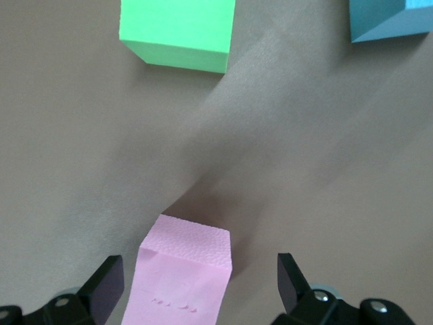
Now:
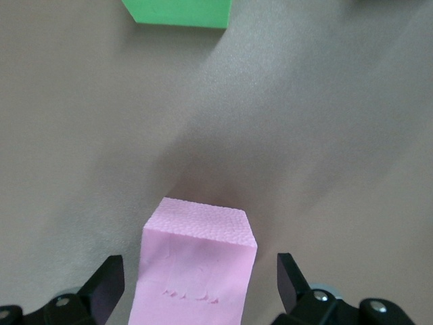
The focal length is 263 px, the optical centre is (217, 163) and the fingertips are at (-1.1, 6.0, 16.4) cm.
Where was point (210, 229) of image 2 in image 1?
[195, 251]
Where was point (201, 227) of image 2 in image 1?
[187, 247]
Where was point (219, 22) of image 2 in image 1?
[218, 67]
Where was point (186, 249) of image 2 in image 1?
[173, 267]
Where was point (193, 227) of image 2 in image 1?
[180, 248]
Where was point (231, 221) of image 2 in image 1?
[214, 242]
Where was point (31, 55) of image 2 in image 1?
[55, 85]
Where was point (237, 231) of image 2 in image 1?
[217, 253]
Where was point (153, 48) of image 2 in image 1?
[159, 86]
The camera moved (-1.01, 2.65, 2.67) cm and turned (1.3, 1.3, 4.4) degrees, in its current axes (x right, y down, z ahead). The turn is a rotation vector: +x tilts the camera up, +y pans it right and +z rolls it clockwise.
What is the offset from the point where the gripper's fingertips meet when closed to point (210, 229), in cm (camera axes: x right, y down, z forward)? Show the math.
Match in image 1: (195, 251)
Lens distortion: small
Corrected for the turn = (195, 251) rotated by (-1.3, -1.3, -4.4) degrees = (196, 260)
Shift in y = 260 - 229 = 31 px
Pixels from centre = 260 - 163 = 97 px
Depth = (focal length * move down - pixels from centre * move ahead) / shift = (263 * 2.65 - 97 * 2.67) / 31 = (696.95 - 258.99) / 31 = 437.96 / 31 = 14.1 cm
Right of the camera = (x - centre x) * depth / focal length = (210 - 217) * 14.1 / 263 = -0.4 cm
Down from the camera = (y - centre y) * depth / focal length = (229 - 163) * 14.1 / 263 = 3.5 cm
Offset = (right, down, depth) - fingertips = (-0.4, 3.5, 14.1) - (-1.1, 6.0, 16.4) = (0.7, -2.5, -2.3) cm
Is that point where the fingertips would close? no
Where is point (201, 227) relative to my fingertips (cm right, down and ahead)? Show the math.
Match in image 1: (187, 247)
Lens distortion: small
Corrected for the turn = (187, 247) rotated by (-1.3, -1.3, -4.4) degrees = (188, 256)
Shift in y = 256 - 227 = 29 px
Pixels from centre = 256 - 163 = 93 px
Depth = (focal length * move down - pixels from centre * move ahead) / shift = (263 * 2.65 - 93 * 2.67) / 29 = (696.95 - 248.31) / 29 = 448.64 / 29 = 15.5 cm
Right of the camera = (x - centre x) * depth / focal length = (201 - 217) * 15.5 / 263 = -0.9 cm
Down from the camera = (y - centre y) * depth / focal length = (227 - 163) * 15.5 / 263 = 3.8 cm
Offset = (right, down, depth) - fingertips = (-0.9, 3.8, 15.5) - (-1.1, 6.0, 16.4) = (0.2, -2.2, -0.9) cm
Is that point where the fingertips would close? no
